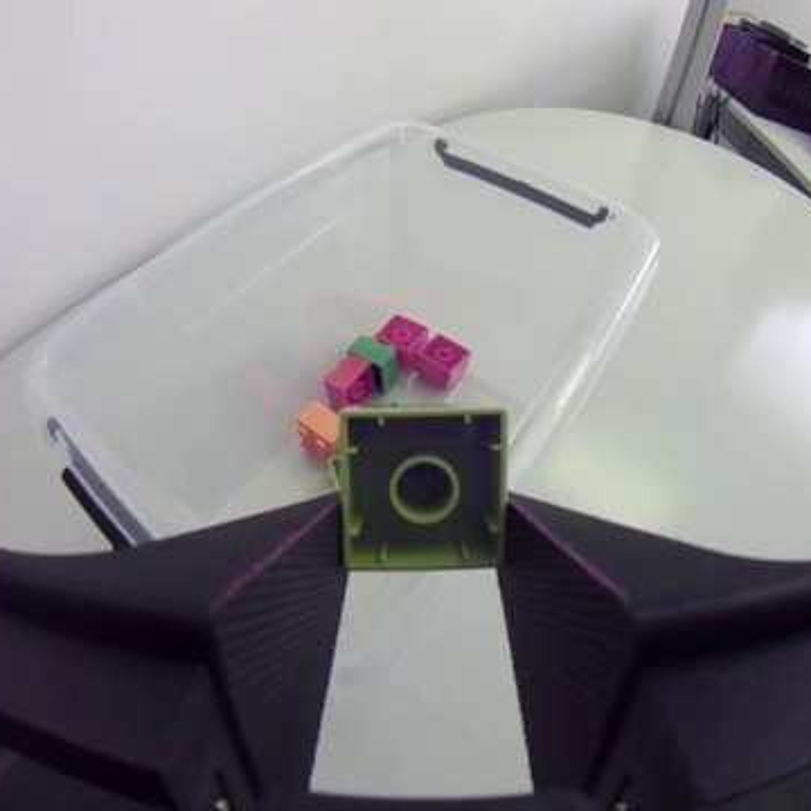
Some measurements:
[request] Relative to the lime green brick near (x=424, y=478), does the bricks belong to the background or the foreground of the shot?
[reply] The background
[request] If someone said the bricks is nearer the camera than the lime green brick near (x=424, y=478), would they be right or wrong?
[reply] Wrong
